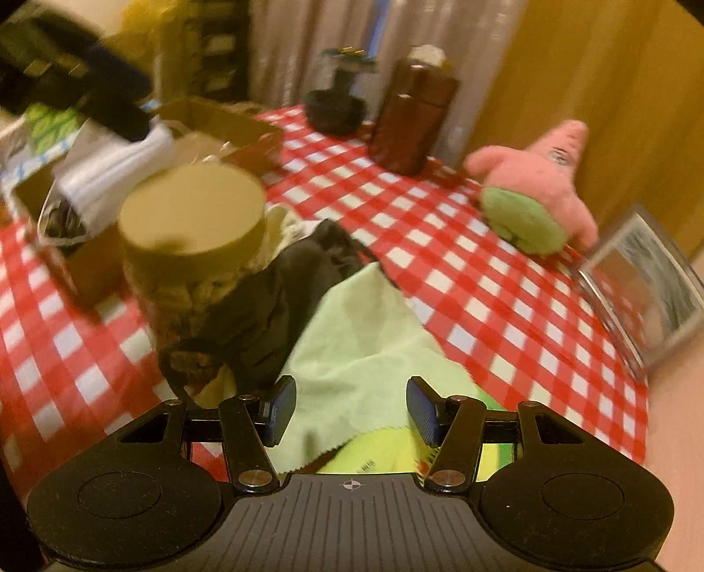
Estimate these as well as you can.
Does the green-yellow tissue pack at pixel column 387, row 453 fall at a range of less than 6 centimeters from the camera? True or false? false
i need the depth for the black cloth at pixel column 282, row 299 19.9 centimeters
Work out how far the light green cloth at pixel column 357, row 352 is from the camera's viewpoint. 21.2 centimeters
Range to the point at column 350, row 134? 56.6 centimeters
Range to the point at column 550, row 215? 39.7 centimeters
